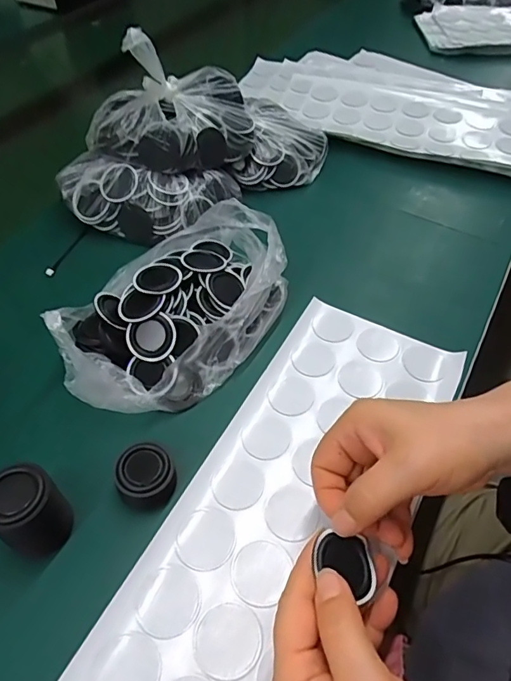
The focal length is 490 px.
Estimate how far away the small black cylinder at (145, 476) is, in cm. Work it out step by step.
Edges: (145, 442), (145, 510)
Physical size: about 4.5 cm
Size in the image = 510 - 442 = 68 px
Depth = focal length * physical size / size in the image = 490 * 4.5 / 68 = 32.4 cm
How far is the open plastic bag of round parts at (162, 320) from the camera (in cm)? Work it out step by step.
Edges: (65, 387), (284, 249)
Physical size: about 20.7 cm
Size in the image = sqrt((284 - 65)^2 + (387 - 249)^2) = 259 px
Depth = focal length * physical size / size in the image = 490 * 20.7 / 259 = 39.2 cm
